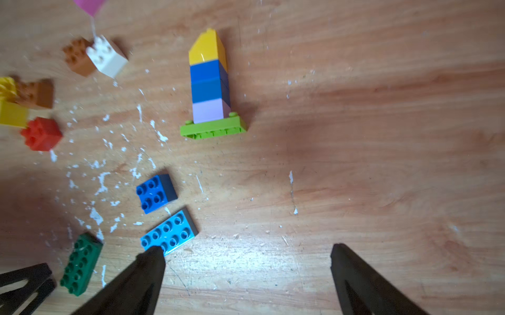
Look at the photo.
Question: How far in the gripper's pointing direction does the lime green base plate at <213, 128> lie beyond the fingertips?
Answer: 0.105 m

Question: How should the TCP move, along its own three axes, to reach the assembled column at <209, 81>?
Answer: 0.040 m to the left; 0.068 m up; 0.129 m forward

Question: sideways move needed to align with the small blue square brick at <156, 194>?
Answer: 0.101 m to the left

Question: Vertically, in the tool's frame, how far is it from the tool tip's line to the lime green base plate at <213, 128>?
Answer: 0.030 m up

Question: With respect to the gripper, is the light blue flat studded plate at <169, 234> located on the left or on the right?
Answer: left

Question: how much left or right till im lined up with the lime green base plate at <213, 128>
Answer: 0.035 m to the left

Question: What advance is still needed to bring the fingertips level with the light blue flat studded plate at <169, 234>?
Answer: 0.078 m

